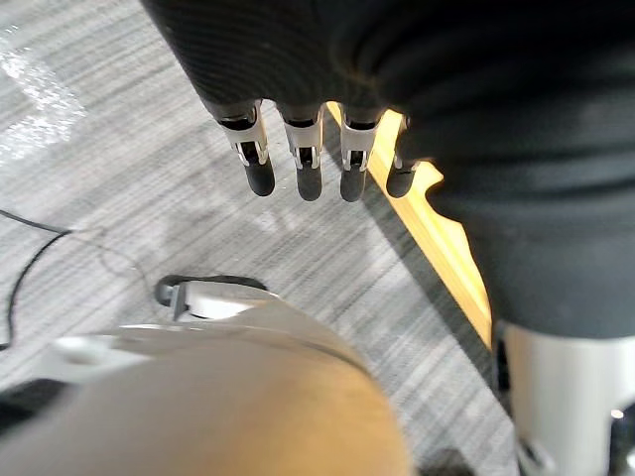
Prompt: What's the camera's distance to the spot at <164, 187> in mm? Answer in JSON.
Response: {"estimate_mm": 533}

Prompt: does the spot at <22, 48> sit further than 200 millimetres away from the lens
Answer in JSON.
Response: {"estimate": true}

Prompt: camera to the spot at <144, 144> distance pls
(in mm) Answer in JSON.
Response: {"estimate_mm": 534}

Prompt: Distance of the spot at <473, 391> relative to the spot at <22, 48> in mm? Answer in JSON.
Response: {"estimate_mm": 1077}

